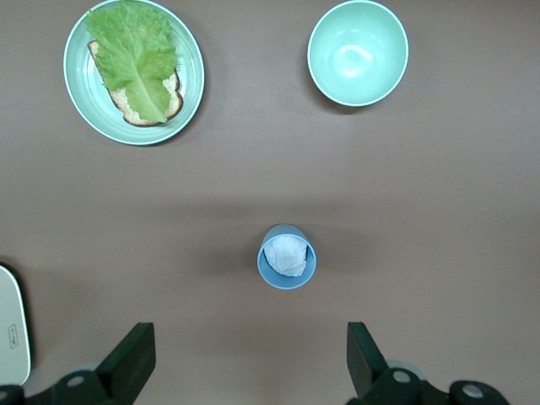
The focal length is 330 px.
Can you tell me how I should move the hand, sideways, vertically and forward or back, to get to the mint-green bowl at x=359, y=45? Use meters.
Right by 0.135 meters, up by 0.267 meters, forward by 0.332 meters.
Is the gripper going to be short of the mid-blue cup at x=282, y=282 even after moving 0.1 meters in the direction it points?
Yes.
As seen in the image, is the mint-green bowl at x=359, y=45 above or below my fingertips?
Above.
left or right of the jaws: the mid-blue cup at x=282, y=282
Right.
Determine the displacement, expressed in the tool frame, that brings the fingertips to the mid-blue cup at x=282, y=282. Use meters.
Right by 0.023 meters, down by 0.072 meters, forward by 0.297 meters.
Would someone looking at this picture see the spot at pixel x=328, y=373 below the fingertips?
Yes.
